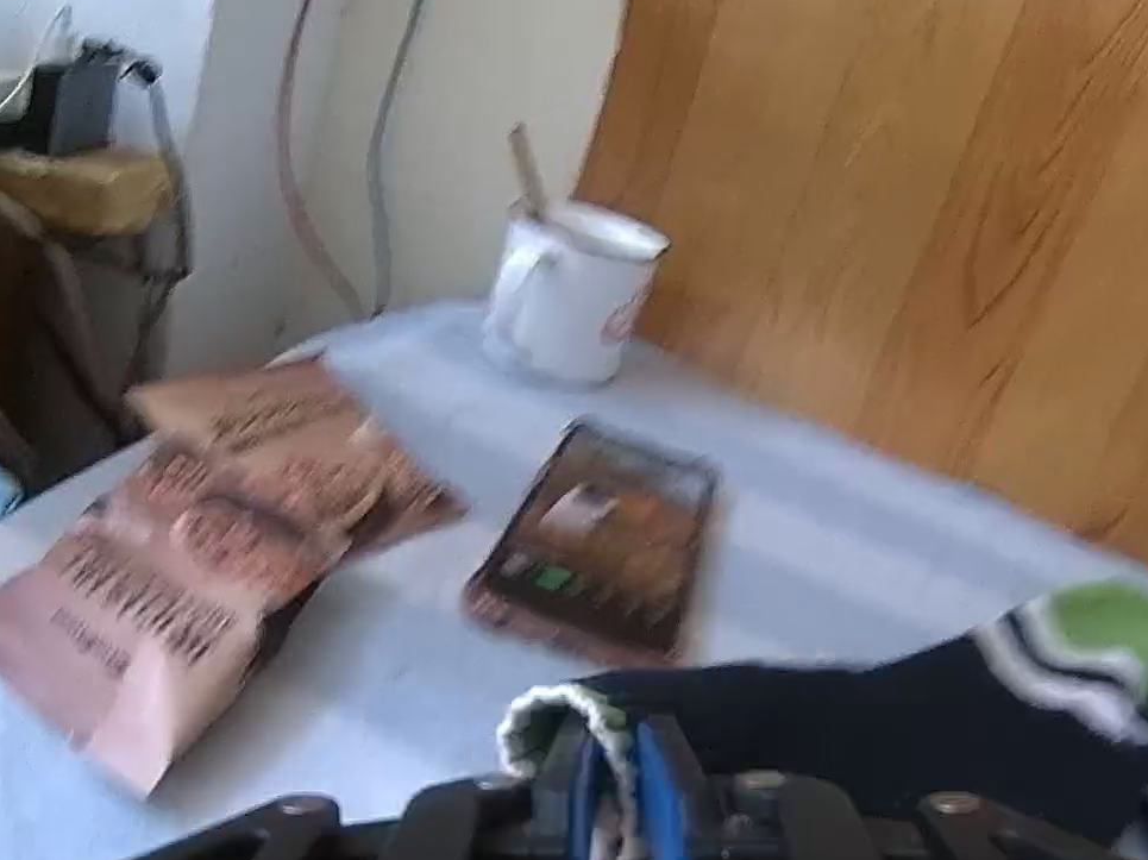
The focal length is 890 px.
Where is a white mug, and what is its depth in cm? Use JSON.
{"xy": [564, 311], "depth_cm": 45.4}
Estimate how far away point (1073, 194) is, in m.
0.470
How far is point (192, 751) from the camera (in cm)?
21.4
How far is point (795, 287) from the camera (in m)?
0.548
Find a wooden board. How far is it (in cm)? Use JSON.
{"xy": [1084, 192], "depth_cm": 46.8}
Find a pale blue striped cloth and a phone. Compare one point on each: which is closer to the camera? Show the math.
Pale blue striped cloth: pixel (846, 537), depth ~ 43.4 cm
Phone: pixel (600, 560), depth ~ 33.2 cm
Depths: 33.2 < 43.4
Closer to the camera: phone
